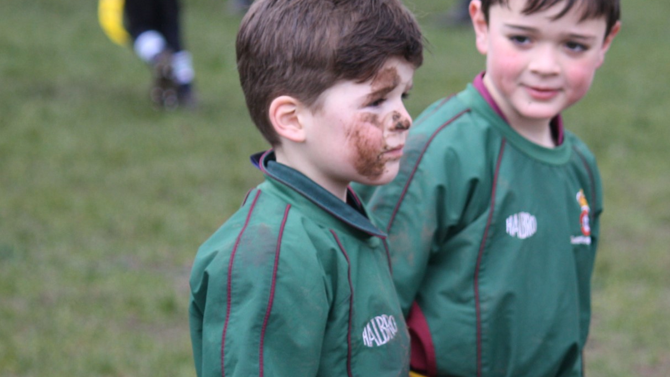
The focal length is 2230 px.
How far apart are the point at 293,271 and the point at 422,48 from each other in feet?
1.83

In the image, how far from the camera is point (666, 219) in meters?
11.3

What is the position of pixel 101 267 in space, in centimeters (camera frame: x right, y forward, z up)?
(-98, 935, -33)

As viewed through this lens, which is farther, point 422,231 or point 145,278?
point 145,278

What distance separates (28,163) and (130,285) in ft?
9.39

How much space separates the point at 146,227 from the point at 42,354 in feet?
8.38

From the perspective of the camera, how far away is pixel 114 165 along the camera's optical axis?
39.0 feet

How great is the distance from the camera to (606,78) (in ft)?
55.8

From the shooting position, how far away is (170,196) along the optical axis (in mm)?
11132

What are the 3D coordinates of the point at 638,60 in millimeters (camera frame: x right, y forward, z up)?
(2484, 18219, 1046)

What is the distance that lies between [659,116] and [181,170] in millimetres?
4324

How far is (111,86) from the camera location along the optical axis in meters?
15.1

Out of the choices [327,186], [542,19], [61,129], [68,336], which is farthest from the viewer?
[61,129]

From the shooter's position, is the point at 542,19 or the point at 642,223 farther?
the point at 642,223

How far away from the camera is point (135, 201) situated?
10892mm

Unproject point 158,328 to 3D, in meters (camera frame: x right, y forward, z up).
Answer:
(-0.67, 8.44, -0.53)

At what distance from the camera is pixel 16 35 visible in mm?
17332

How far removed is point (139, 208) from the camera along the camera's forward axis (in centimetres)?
1068

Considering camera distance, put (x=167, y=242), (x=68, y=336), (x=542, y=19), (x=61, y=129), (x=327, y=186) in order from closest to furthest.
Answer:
(x=327, y=186) → (x=542, y=19) → (x=68, y=336) → (x=167, y=242) → (x=61, y=129)

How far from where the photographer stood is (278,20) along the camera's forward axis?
130 inches

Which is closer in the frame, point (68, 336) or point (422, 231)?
point (422, 231)

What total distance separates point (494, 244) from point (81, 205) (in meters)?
6.69

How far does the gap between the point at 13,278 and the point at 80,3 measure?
11.6m
